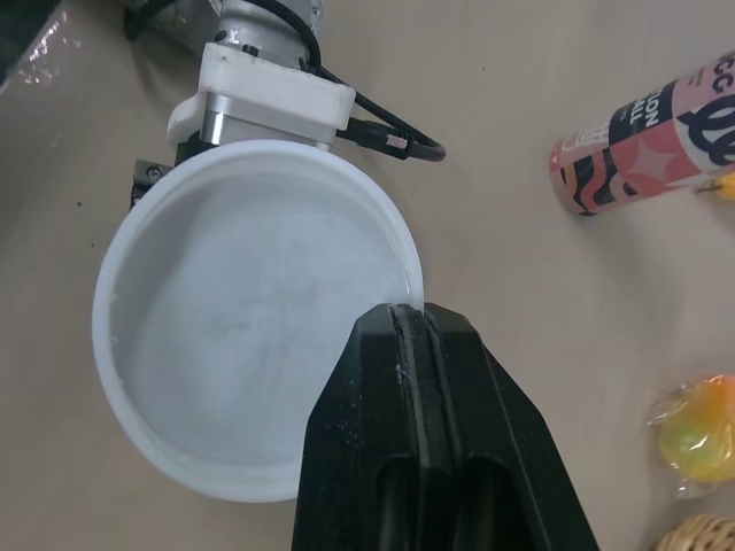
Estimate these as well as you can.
How much distance lies between the surface at x=53, y=139 and the white lid seen at x=248, y=344, point to point? Answer: around 16.3 centimeters
what is distance between the surface at x=474, y=402 and the surface at x=283, y=483 Answer: around 5.6 centimeters
Estimate how far from the lens the white lid seen at x=248, y=344 is. Answer: around 10.7 centimeters
How far back from the lens is the surface at x=223, y=437? Answer: around 10.1 centimeters
So how far away from us is the surface at x=283, y=483 in this picture? Answer: around 9.8 centimeters
What's the distance to the surface at x=380, y=344 from the camera position? Answer: around 7.2 centimeters
Tell me the distance from the viewpoint to the surface at x=53, y=139. Answer: around 19.8 centimeters
